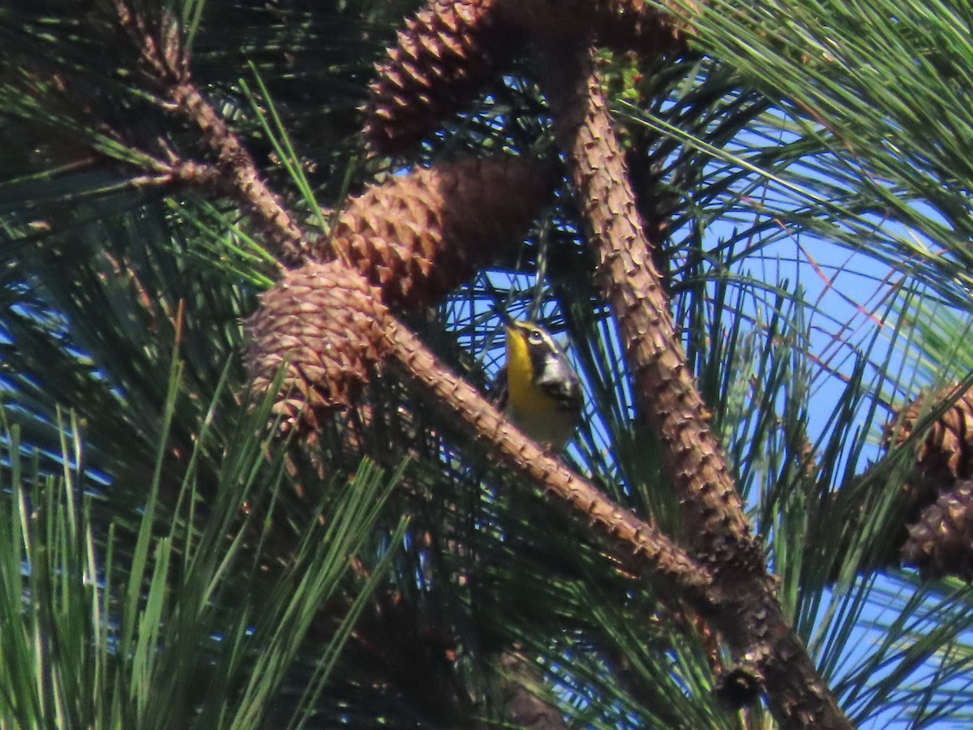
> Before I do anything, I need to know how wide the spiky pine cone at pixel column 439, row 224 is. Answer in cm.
5.8cm
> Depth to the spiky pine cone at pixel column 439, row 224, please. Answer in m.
0.990m
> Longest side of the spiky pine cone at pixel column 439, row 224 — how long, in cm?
12.0cm
